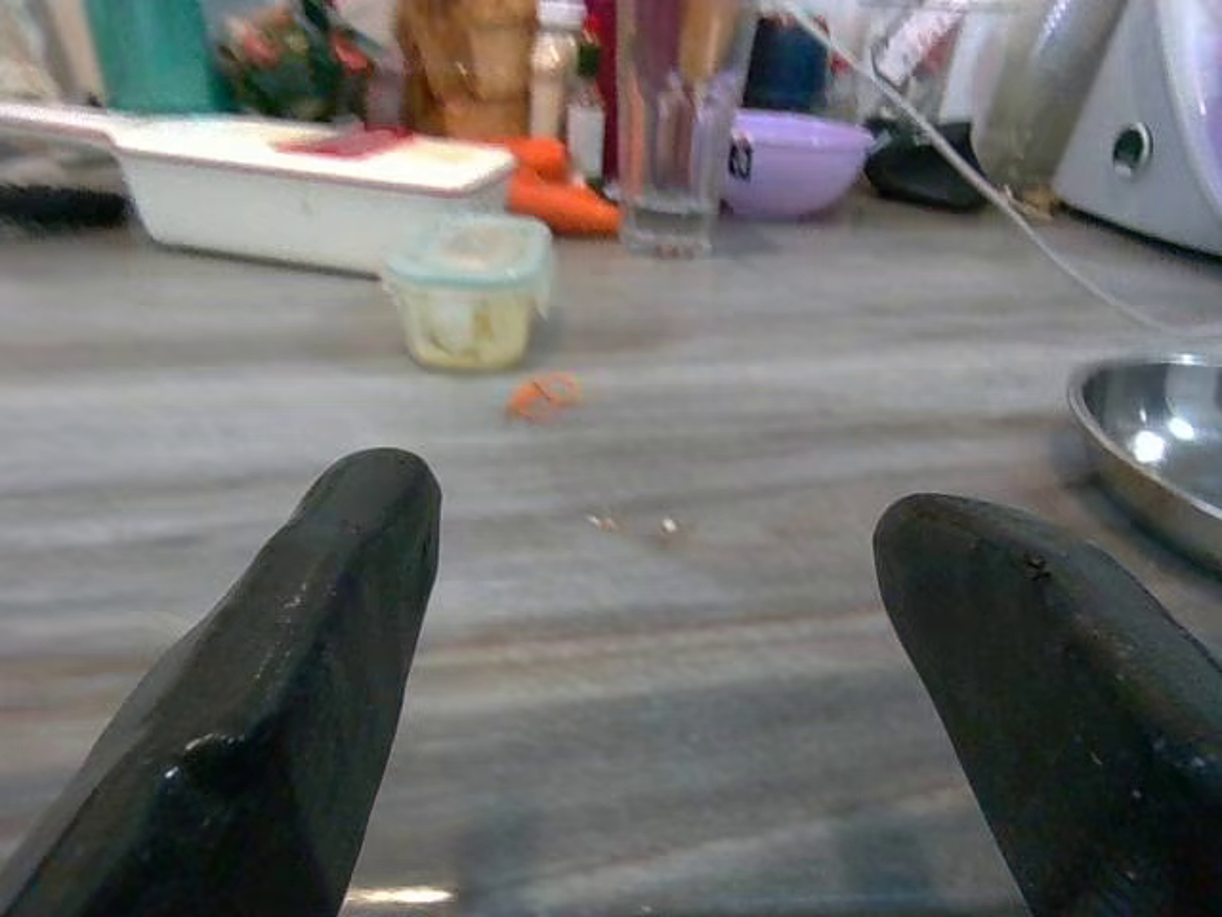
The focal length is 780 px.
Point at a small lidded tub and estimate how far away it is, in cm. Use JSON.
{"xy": [468, 287], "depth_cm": 30.6}
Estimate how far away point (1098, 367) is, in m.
0.297
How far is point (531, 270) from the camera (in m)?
0.318
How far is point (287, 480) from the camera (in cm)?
25.6
